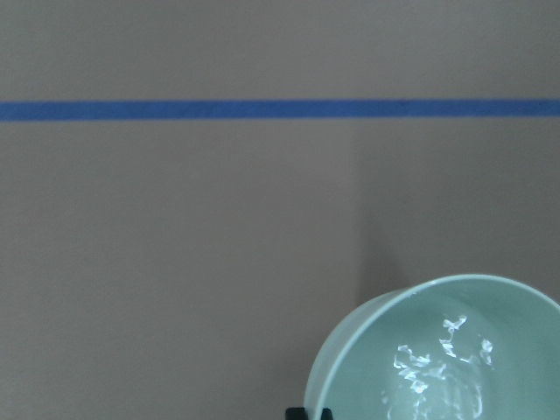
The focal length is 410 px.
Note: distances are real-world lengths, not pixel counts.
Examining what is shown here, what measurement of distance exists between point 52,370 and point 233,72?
7.48 inches

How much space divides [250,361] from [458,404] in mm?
111

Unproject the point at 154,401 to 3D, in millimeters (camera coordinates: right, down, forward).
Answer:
(-69, 105, 224)

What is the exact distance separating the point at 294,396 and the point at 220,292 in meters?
0.073

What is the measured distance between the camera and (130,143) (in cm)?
22.1

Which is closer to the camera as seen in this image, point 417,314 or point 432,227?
point 417,314

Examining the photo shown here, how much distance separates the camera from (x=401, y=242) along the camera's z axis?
9.31 inches

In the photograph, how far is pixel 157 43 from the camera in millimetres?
222

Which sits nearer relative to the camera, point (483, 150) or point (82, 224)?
point (82, 224)

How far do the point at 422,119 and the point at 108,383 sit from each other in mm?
231

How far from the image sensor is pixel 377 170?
0.235 meters

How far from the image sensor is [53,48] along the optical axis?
0.217 m

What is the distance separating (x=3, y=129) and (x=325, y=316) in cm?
20.2

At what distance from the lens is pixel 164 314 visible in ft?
0.734

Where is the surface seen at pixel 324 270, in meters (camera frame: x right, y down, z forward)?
(0.025, 0.034, 0.232)

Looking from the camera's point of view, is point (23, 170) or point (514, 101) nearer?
point (23, 170)

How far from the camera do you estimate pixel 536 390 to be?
192mm

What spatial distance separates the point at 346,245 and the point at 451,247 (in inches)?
2.47

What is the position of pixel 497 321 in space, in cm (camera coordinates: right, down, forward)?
(10.6, 5.4, 19.9)

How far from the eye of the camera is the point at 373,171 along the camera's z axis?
0.770 feet

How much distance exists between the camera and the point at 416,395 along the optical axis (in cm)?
20.9
